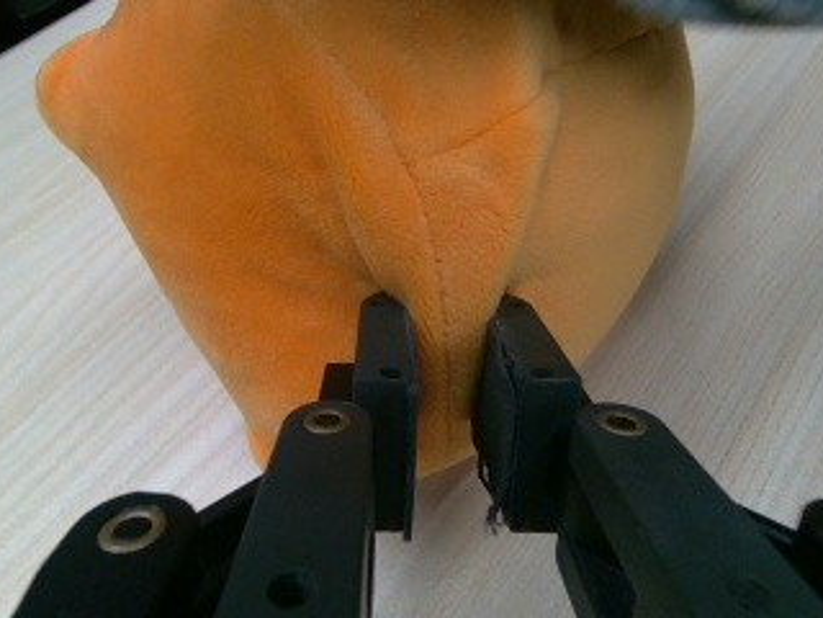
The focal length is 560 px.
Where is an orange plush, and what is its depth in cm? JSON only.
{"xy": [343, 148], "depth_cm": 8.7}
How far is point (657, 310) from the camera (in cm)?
16.2
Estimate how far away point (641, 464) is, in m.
0.062
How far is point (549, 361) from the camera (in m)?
0.076
